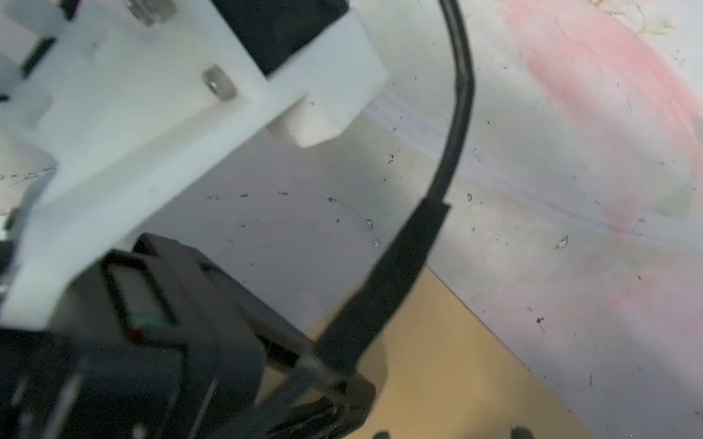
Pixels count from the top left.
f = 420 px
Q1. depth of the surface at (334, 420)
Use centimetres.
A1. 14.9 cm

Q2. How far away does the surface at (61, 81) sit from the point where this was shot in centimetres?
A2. 10.0 cm

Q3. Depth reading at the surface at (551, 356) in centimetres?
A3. 16.2 cm

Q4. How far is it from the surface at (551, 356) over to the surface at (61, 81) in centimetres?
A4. 17.1 cm

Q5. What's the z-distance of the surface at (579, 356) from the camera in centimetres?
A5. 16.0 cm

